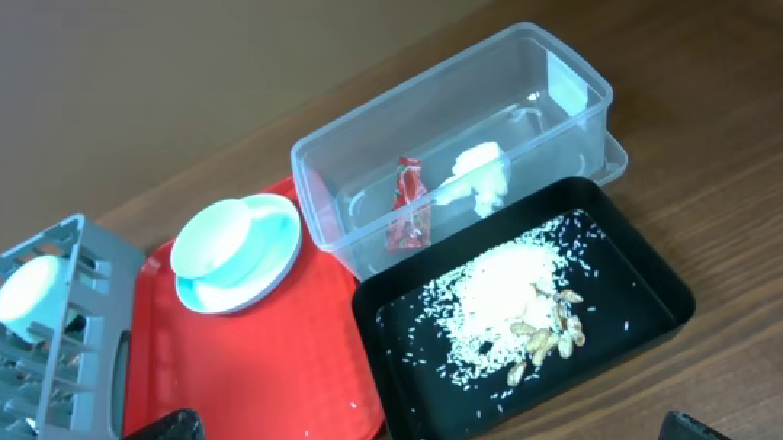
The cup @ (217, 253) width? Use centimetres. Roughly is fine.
Approximately 11 cm.

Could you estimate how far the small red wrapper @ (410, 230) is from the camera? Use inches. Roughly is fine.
Approximately 18 in.

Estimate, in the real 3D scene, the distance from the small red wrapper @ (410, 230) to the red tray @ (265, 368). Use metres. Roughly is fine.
Approximately 0.22 m.

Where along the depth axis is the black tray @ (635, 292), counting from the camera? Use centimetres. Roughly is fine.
Approximately 42 cm.

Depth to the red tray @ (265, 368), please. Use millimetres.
Approximately 507 mm.

